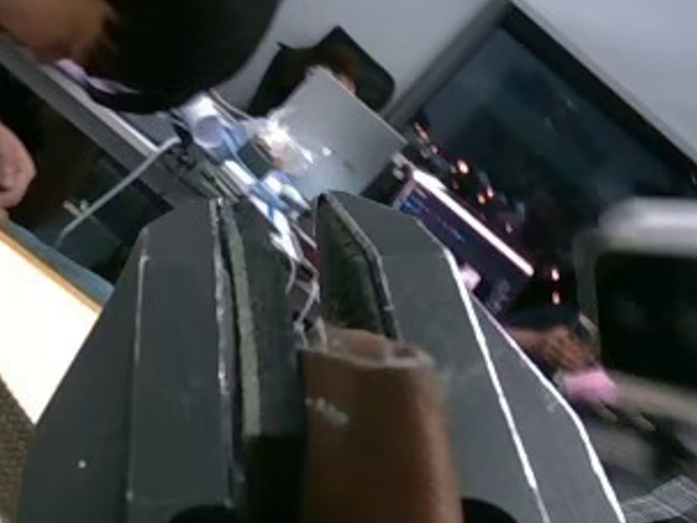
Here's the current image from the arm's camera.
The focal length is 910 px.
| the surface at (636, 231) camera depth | 10 in |
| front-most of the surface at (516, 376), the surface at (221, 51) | the surface at (516, 376) |
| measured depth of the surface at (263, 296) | 3 in |
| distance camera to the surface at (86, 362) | 3 in |
